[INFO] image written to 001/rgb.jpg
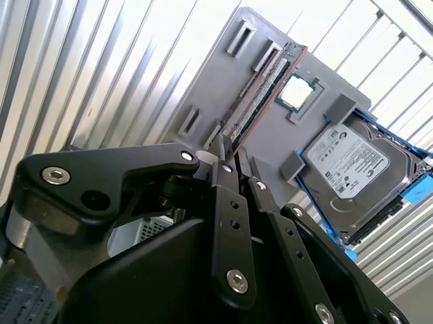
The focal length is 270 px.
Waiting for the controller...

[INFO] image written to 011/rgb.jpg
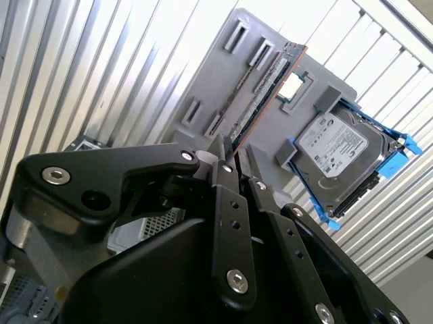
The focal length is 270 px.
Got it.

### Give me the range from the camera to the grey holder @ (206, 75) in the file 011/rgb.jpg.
353 mm.

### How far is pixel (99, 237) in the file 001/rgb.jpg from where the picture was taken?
65 mm.

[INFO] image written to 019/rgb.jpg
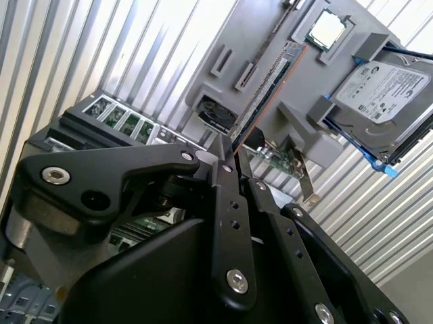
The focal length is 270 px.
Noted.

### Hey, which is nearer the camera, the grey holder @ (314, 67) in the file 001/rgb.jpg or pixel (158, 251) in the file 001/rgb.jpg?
Pixel (158, 251) in the file 001/rgb.jpg.

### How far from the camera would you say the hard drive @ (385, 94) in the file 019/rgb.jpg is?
283 mm.

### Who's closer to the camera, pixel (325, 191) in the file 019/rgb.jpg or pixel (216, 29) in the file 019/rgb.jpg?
Pixel (216, 29) in the file 019/rgb.jpg.

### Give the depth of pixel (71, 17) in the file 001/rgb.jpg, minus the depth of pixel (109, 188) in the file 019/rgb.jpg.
214 mm.

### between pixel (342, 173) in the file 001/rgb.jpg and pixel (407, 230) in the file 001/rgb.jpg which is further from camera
Pixel (407, 230) in the file 001/rgb.jpg.

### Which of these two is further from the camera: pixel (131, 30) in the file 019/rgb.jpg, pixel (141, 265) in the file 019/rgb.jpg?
Pixel (131, 30) in the file 019/rgb.jpg.

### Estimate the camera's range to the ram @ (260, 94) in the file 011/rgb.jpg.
148 mm.

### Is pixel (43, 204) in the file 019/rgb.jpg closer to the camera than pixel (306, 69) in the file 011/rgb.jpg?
Yes.

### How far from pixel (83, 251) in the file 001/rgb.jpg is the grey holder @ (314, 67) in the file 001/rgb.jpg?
322 mm.

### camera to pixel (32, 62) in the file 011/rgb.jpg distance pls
341 mm.

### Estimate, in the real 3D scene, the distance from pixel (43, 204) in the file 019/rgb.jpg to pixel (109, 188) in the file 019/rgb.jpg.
15 mm.

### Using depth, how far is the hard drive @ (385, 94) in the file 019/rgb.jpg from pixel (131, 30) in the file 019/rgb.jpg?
302 mm.

